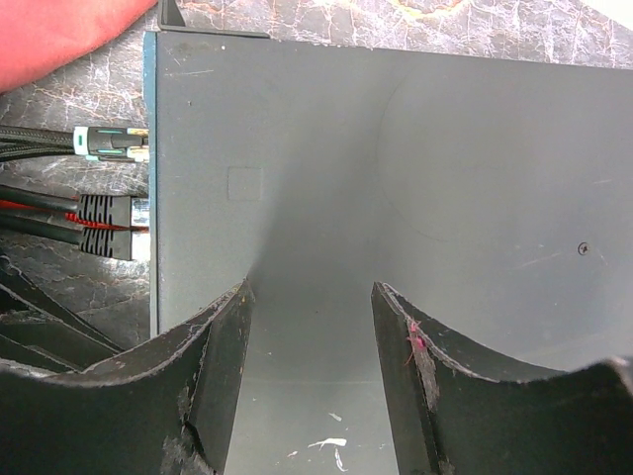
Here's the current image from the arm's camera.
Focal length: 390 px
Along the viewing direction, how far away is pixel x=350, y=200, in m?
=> about 0.158 m
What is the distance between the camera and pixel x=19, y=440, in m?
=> about 0.039 m
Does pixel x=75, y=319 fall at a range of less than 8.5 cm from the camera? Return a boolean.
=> false
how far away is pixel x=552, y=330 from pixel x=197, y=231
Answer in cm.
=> about 16.5 cm
